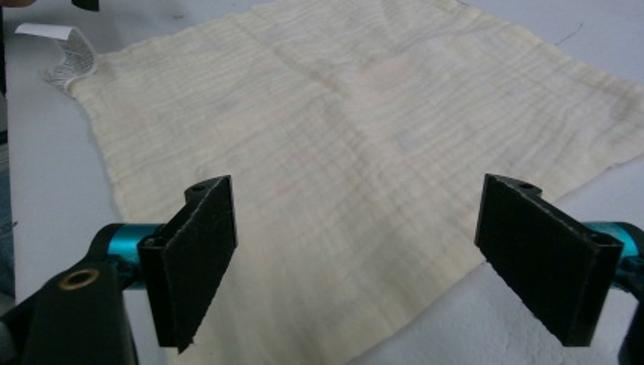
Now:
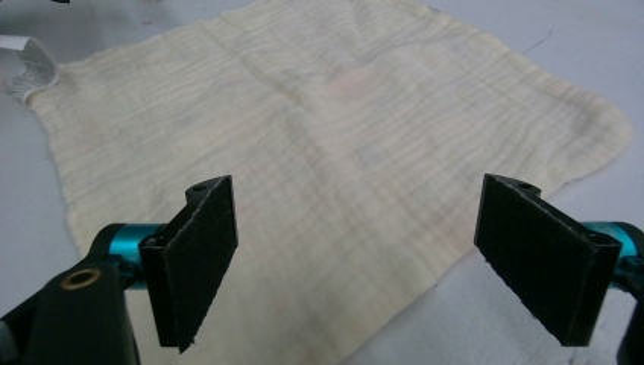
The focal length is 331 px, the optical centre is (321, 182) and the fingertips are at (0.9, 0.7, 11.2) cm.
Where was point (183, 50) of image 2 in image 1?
[216, 42]
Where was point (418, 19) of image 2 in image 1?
[447, 12]
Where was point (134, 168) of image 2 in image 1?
[176, 150]
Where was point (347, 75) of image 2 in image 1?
[380, 65]
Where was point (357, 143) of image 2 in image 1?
[395, 128]
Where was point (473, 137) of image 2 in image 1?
[510, 123]
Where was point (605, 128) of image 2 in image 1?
out of view
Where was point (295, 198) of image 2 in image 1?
[339, 178]
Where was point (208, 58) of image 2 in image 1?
[242, 49]
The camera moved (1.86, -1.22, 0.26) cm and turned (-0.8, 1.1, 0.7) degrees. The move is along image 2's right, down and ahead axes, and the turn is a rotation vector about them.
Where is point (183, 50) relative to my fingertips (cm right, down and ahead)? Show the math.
Match in image 1: (216, 42)
Lens distortion: small
With the camera's turn undone = (216, 42) rotated by (0.8, -1.1, -0.7) degrees = (207, 37)
Parallax in x = 207 - 183 = 24 px
Pixels from centre = 207 - 321 = -114 px
Depth = (focal length · move right - pixels from centre · move ahead) / parallax = (331 · 1.86 - (-114) · 0.26) / 24 = (615.66 - (-29.64)) / 24 = 645.3 / 24 = 26.9 cm
Right of the camera = (x - centre x) · depth / focal length = (183 - 321) · 26.9 / 331 = -11.2 cm
Down from the camera = (y - centre y) · depth / focal length = (50 - 182) · 26.9 / 331 = -10.7 cm
Offset = (right, down, depth) - fingertips = (-11.2, -10.7, 26.9) - (0.9, 0.7, 11.2) = (-12.1, -11.4, 15.7) cm
Is that point where the fingertips would close? no
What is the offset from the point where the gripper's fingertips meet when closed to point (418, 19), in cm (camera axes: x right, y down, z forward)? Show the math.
Match in image 1: (447, 12)
Lens distortion: small
With the camera's turn undone = (447, 12) rotated by (0.8, -1.1, -0.7) degrees = (439, 6)
Parallax in x = 439 - 418 = 21 px
Pixels from centre = 439 - 321 = 118 px
Depth = (focal length · move right - pixels from centre · move ahead) / parallax = (331 · 1.86 - 118 · 0.26) / 21 = (615.66 - 30.68) / 21 = 584.98 / 21 = 27.9 cm
Right of the camera = (x - centre x) · depth / focal length = (418 - 321) · 27.9 / 331 = 8.2 cm
Down from the camera = (y - centre y) · depth / focal length = (19 - 182) · 27.9 / 331 = -13.7 cm
Offset = (right, down, depth) - fingertips = (8.2, -13.7, 27.9) - (0.9, 0.7, 11.2) = (7.3, -14.4, 16.7) cm
Is that point where the fingertips would close? no
